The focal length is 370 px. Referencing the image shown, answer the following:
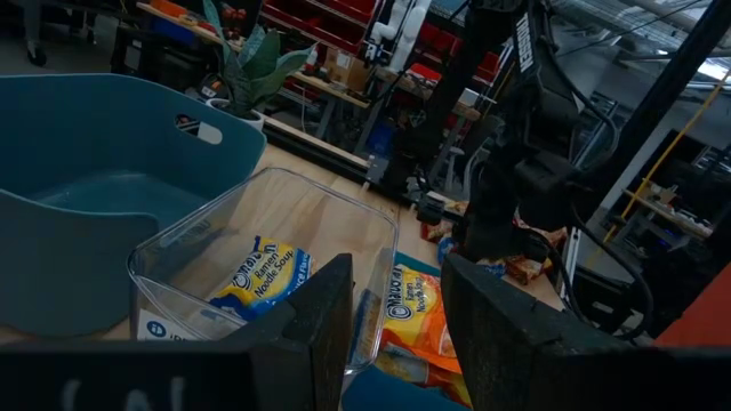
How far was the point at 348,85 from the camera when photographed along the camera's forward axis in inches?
124.17

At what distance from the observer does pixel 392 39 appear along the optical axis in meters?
2.755

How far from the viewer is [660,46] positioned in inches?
162.47

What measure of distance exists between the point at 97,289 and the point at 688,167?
5054mm

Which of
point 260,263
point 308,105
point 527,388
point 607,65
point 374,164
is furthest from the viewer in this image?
point 607,65

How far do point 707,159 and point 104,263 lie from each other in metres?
5.125

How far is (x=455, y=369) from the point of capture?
30.1 cm

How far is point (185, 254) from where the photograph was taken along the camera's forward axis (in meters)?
0.264

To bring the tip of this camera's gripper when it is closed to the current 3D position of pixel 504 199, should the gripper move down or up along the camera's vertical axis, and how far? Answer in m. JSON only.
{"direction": "up", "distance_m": 0.032}

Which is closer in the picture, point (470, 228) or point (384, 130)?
point (470, 228)

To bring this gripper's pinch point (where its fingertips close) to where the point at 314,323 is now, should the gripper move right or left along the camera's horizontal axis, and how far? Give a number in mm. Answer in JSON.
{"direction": "left", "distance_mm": 20}

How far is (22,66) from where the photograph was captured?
8.570 ft

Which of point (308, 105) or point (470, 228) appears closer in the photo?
point (470, 228)

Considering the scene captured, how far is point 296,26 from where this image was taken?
11.577 ft

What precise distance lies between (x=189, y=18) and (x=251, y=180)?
323.4cm

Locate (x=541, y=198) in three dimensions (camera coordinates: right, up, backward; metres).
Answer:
(0.182, 0.012, -0.386)

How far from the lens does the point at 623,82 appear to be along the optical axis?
4.354 meters

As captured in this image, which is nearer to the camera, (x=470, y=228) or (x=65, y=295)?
(x=65, y=295)

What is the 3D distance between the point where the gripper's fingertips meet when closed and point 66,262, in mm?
217

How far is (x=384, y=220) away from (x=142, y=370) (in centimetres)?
33.4

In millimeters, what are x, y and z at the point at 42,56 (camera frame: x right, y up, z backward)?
(-2505, 1178, -2822)

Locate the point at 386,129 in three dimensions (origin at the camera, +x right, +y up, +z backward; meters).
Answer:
(0.153, 0.659, -3.060)

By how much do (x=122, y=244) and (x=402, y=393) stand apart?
0.690 feet

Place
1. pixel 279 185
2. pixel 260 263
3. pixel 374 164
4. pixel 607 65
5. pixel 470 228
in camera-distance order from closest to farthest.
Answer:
1. pixel 260 263
2. pixel 279 185
3. pixel 470 228
4. pixel 374 164
5. pixel 607 65

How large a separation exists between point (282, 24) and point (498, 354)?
4031 mm

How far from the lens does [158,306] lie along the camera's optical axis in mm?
169

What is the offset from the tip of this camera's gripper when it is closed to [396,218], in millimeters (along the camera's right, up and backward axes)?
(45, 1, -601)
